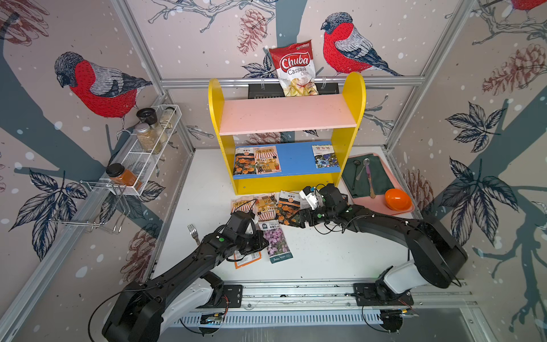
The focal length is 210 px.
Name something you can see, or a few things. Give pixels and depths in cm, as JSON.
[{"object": "blue flower seed bag", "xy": [325, 156], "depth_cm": 99.6}, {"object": "lower marigold seed bag", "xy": [245, 158], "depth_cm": 99.0}, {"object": "tan spice jar", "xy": [147, 136], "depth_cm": 72.2}, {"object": "pale spice jar", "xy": [167, 116], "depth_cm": 87.7}, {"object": "red Chuba chips bag", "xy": [294, 63], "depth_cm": 83.2}, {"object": "dark green cloth", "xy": [361, 175], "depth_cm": 109.7}]
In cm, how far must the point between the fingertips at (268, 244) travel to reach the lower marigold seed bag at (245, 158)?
40.2
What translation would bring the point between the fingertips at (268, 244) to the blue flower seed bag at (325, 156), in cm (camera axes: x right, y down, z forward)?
26.5, -35.2, 17.9
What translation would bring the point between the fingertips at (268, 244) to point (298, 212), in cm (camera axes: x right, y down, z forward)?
11.5, -13.8, -6.1
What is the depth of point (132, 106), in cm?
81.5
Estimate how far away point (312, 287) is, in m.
0.776
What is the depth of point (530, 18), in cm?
55.8
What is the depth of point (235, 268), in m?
0.813
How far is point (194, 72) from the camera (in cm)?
93.4
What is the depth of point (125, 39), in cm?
76.2
